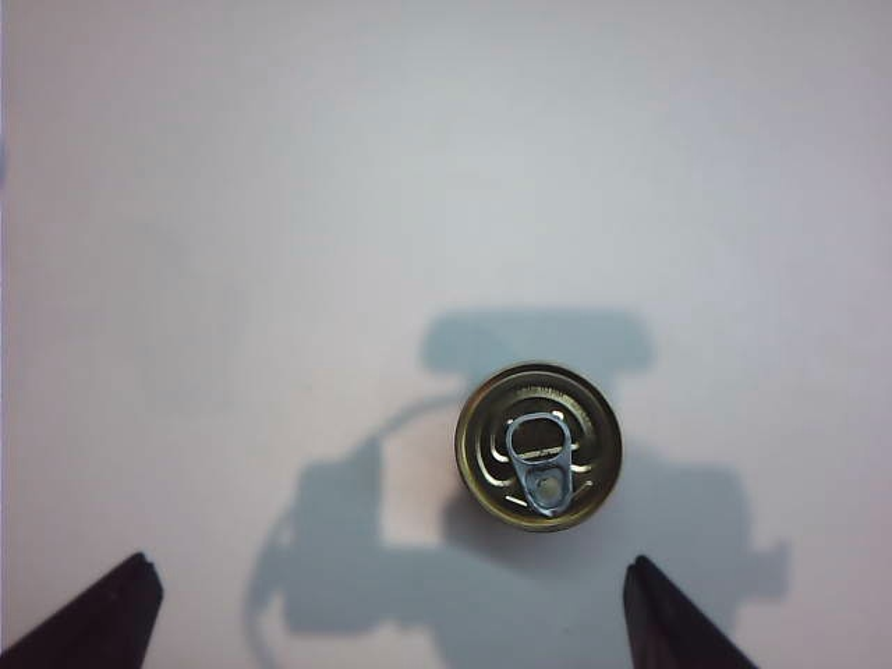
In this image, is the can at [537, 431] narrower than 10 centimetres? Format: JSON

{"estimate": true}

